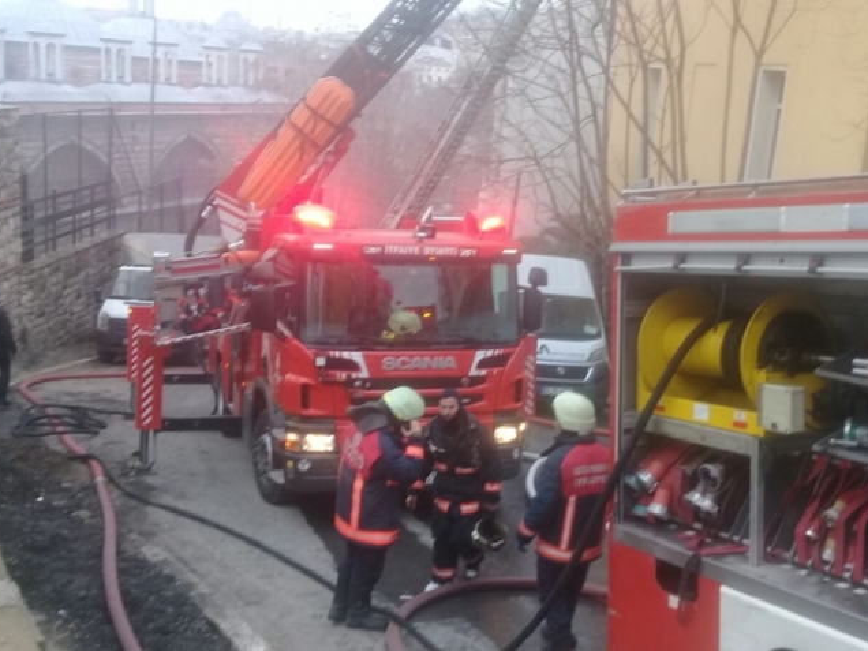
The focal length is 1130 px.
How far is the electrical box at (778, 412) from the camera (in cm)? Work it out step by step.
Edges: (782, 384), (782, 434)
Real size: about 20.9 cm
Size in pixels = 434 - 384 = 50 px
Distance = focal length * real size / size in pixels = 1130 * 20.9 / 50 = 472.3 cm
